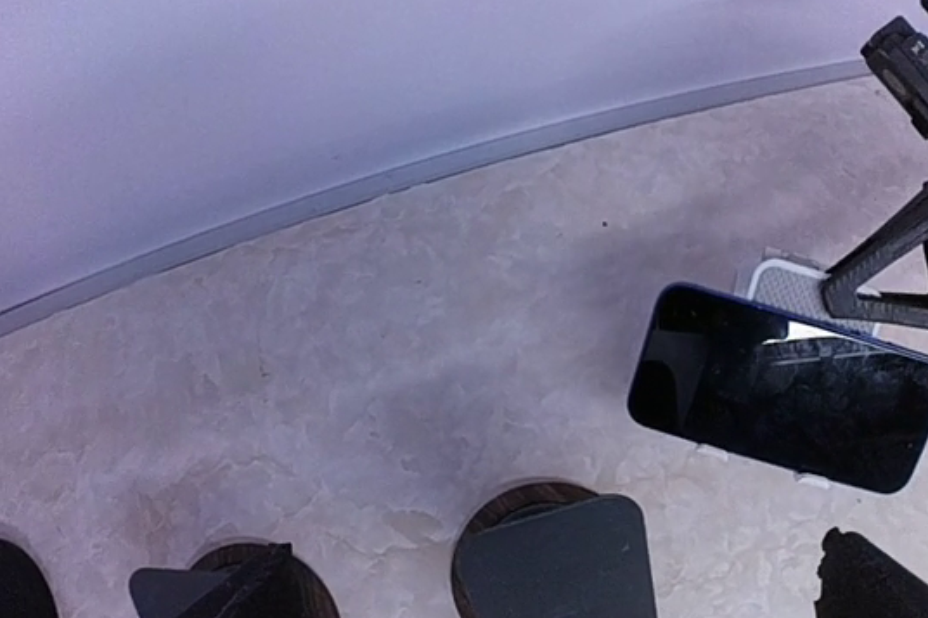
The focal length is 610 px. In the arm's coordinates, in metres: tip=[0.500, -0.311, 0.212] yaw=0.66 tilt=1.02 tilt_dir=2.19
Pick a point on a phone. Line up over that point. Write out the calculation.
Phone: pixel (750, 379)
Spot straight below the gripper: (538, 605)
Error right in the image ≈ 0.095 m
Error up in the image ≈ 0.092 m
Image right, in the arm's axes = (cos(yaw), sin(yaw)) = (cos(0.66), sin(0.66)) = (0.790, 0.613)
Image up, in the arm's axes = (-sin(yaw), cos(yaw)) = (-0.613, 0.790)
Move = error right · image right + error up · image up = 0.095 · (0.790, 0.613) + 0.092 · (-0.613, 0.790) = (0.019, 0.131) m
Target = tip + move = (0.500, -0.311) + (0.019, 0.131) = (0.519, -0.180) m
Length of the move = √(0.019² + 0.131²) = 0.132 m
Lined up before moving (within 0.02 m)? 0.132 ≥ 0.02, so no
